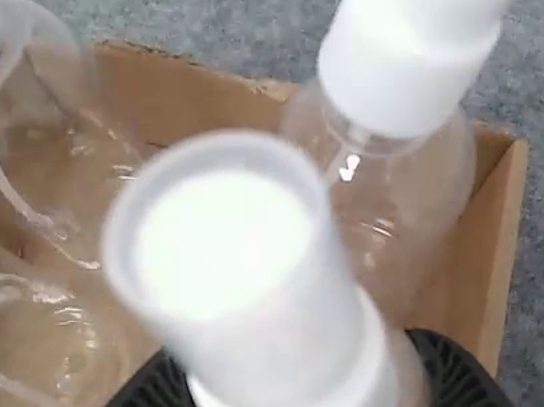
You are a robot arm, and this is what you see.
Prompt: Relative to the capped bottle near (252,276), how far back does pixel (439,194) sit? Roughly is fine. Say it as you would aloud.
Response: fifty-three millimetres

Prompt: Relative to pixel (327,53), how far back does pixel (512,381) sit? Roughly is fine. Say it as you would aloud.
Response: eighty-three millimetres

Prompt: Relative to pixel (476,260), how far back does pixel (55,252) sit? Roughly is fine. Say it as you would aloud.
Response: forty-eight millimetres

